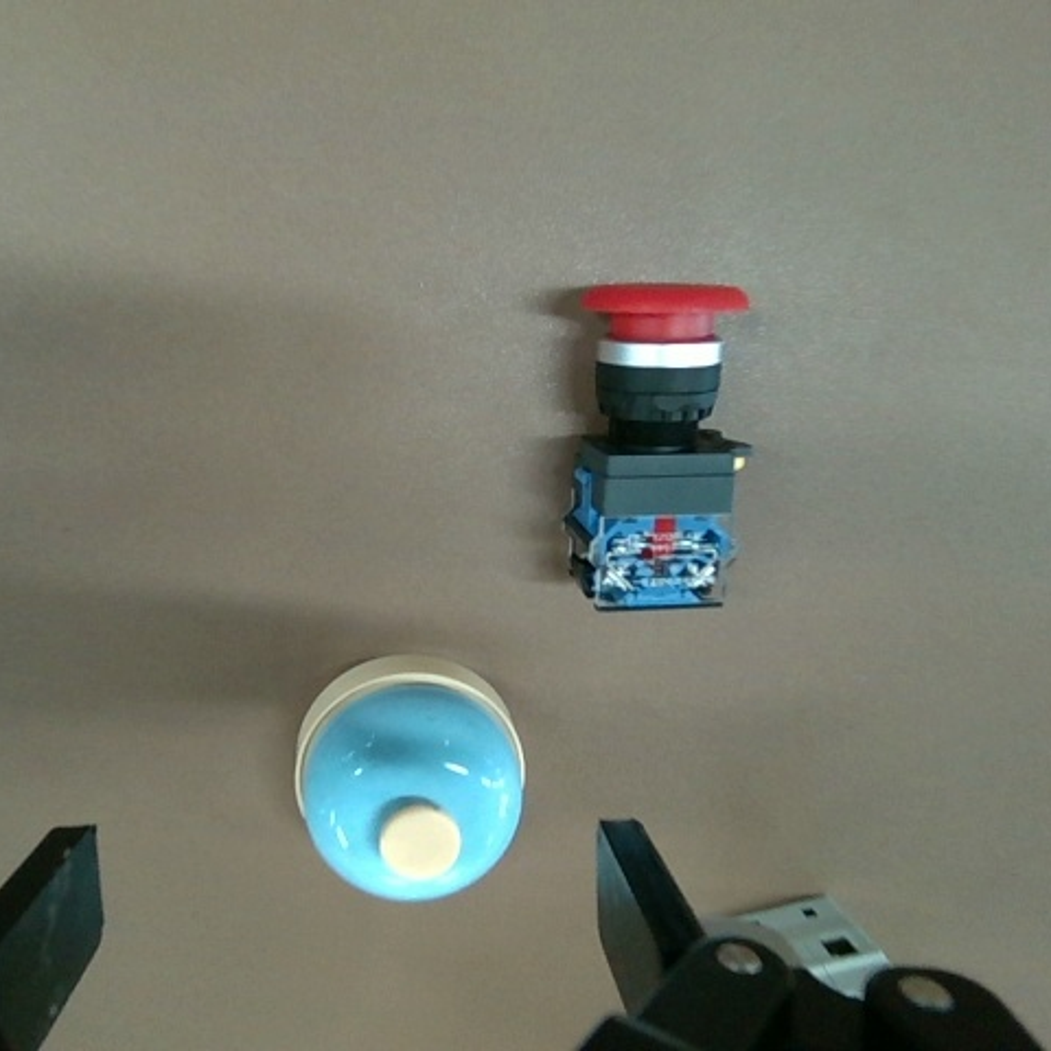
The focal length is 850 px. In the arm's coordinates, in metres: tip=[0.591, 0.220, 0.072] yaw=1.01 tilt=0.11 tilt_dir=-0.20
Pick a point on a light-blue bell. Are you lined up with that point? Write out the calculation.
Light-blue bell: at (410, 765)
Spot straight below the gripper: (350, 710)
Offset right in the image: about 0.015 m
Offset up in the image: about -0.009 m
Image right, in the arm's axes = (cos(yaw), sin(yaw)) = (cos(1.01), sin(1.01)) = (0.532, 0.847)
Image up, in the arm's axes = (-sin(yaw), cos(yaw)) = (-0.847, 0.532)
Move = offset right * image right + offset up * image up = 0.015 * (0.532, 0.847) + (-0.009) * (-0.847, 0.532) = (0.016, 0.008) m
Goal = tip + move = (0.591, 0.220) + (0.016, 0.008) = (0.607, 0.228) m
Distance to move = sqrt(0.016^2 + 0.008^2) = 0.018 m
Lined up (within 0.02 m)? 0.018 < 0.02, so yes
